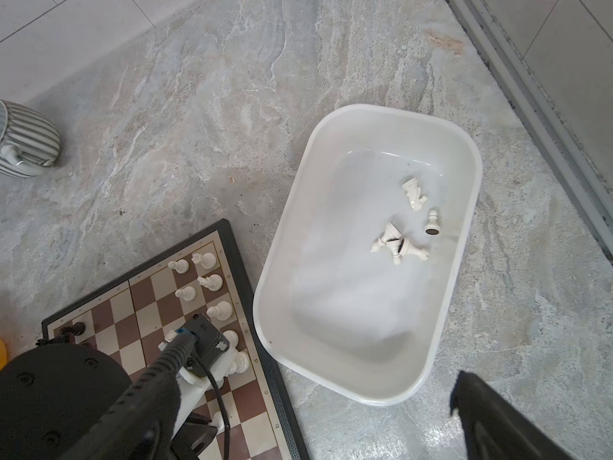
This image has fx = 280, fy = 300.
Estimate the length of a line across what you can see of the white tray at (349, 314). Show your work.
True size ≈ 24.7 cm
Edges: (327, 386), (404, 111)
Size in the image = sqrt((404 - 327)^2 + (386 - 111)^2) = 286 px
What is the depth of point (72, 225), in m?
0.426
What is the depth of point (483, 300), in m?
0.282
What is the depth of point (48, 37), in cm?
46.0
